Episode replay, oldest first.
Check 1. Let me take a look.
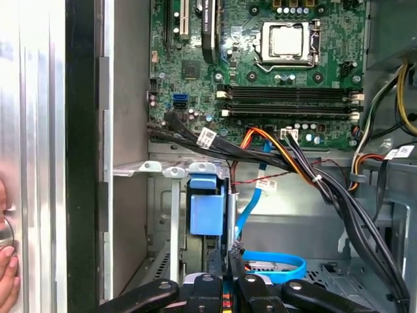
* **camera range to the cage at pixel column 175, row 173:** 0.166 m
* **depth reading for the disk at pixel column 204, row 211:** 0.168 m
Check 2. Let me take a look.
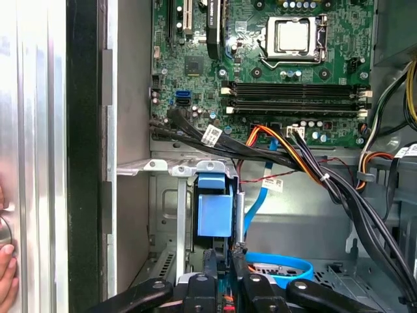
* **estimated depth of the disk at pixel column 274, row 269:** 0.294 m
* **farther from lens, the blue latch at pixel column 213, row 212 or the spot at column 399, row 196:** the spot at column 399, row 196
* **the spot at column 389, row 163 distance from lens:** 0.239 m
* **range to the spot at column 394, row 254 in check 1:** 0.293 m
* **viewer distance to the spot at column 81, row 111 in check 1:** 0.152 m
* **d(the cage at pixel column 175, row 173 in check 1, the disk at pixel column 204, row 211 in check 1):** 0.031 m
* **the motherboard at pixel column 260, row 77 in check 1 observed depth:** 0.296 m
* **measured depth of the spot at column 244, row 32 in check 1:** 0.295 m
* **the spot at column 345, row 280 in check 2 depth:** 0.290 m
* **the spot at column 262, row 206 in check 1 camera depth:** 0.325 m
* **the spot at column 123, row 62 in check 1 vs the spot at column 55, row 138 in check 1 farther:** the spot at column 55, row 138 in check 1
